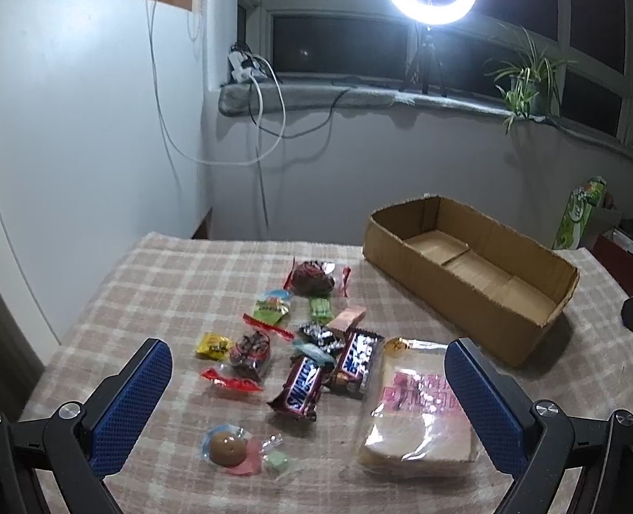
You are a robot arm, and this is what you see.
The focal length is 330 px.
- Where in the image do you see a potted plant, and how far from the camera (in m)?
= (527,81), 0.62 meters
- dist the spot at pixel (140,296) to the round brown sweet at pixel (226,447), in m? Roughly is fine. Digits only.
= 0.23
